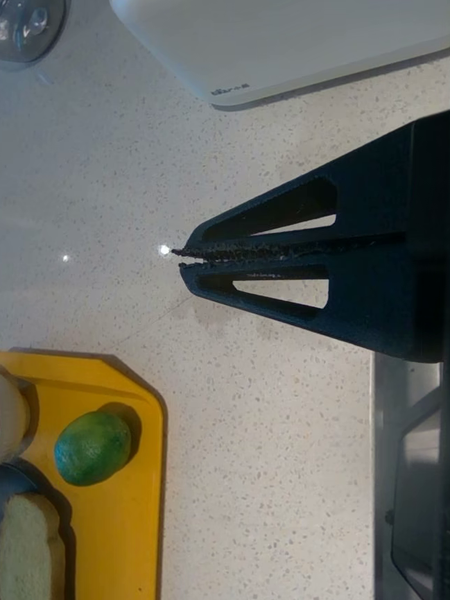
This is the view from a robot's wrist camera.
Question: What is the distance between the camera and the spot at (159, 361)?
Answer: 41.6 centimeters

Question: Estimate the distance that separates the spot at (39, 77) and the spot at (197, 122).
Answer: 24.8 centimeters

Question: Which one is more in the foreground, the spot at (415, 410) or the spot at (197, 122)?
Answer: the spot at (415, 410)

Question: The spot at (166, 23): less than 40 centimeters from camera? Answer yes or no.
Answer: yes

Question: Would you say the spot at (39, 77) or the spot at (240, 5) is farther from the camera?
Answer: the spot at (39, 77)

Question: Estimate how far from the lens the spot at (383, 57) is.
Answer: 31.0 centimeters

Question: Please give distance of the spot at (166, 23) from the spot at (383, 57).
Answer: 14.8 centimeters

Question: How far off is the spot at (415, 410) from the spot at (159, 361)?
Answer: 22.1 centimeters

